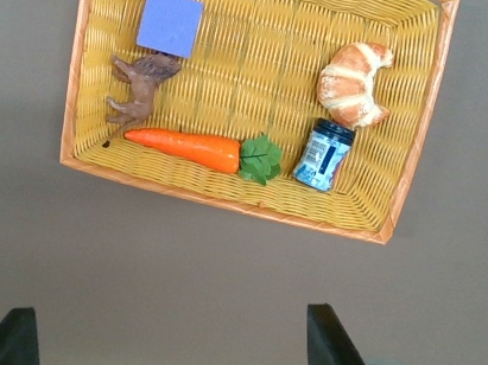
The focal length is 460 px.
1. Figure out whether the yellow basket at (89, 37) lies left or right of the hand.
left
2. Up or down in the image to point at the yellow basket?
up
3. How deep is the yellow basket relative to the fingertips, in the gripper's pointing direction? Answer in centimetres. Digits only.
35.4
